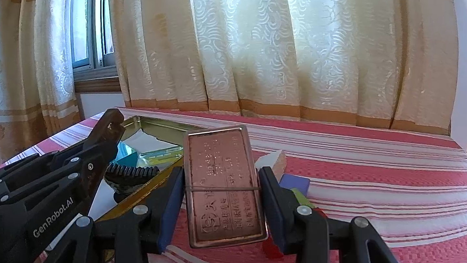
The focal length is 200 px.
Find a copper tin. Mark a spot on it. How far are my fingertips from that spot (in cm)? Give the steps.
Where the fingertips would meet: at (222, 175), depth ≈ 12.9 cm
Copper tin: at (224, 216), depth ≈ 9.6 cm
Ahead = object depth - fingertip depth = 9.6 - 12.9 = -3.3 cm
Right of the fingertips ≈ 0.1 cm
Down from the fingertips ≈ 1.4 cm
Straight-line distance = √(ahead² + right² + down²) = √((-3.3)² + 0.1² + 1.4²) = 3.6 cm
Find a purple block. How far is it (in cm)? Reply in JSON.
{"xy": [289, 181], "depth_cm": 23.6}
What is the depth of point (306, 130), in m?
0.417
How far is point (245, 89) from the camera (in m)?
0.514
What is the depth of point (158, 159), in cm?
27.4
